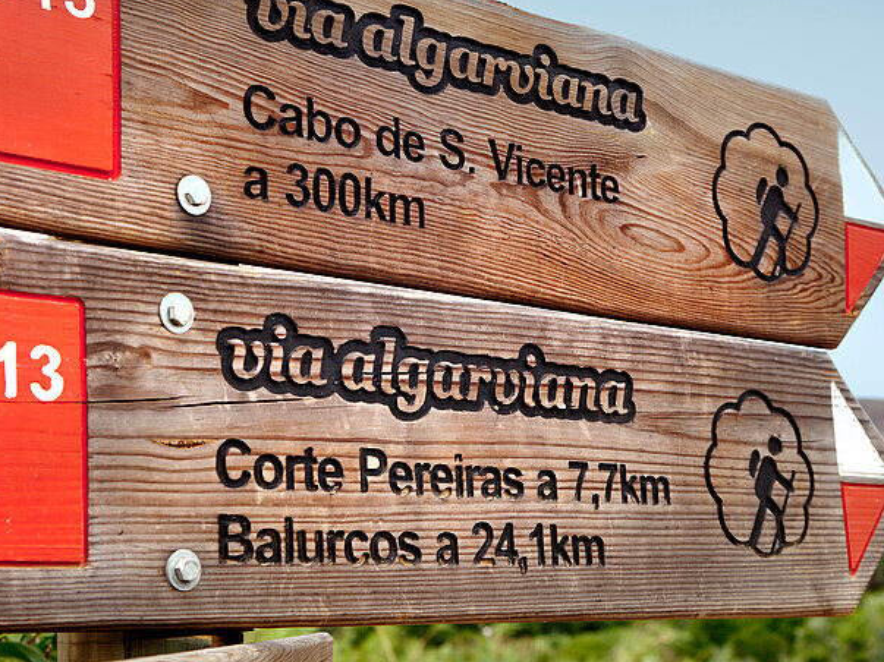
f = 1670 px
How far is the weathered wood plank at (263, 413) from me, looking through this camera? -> 78.6 cm
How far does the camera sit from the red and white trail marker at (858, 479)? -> 105.8 cm
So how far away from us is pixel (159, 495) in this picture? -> 74.7 cm
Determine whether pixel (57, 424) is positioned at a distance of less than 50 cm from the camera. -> no
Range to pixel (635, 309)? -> 95.5 cm
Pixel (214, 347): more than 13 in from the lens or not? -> yes
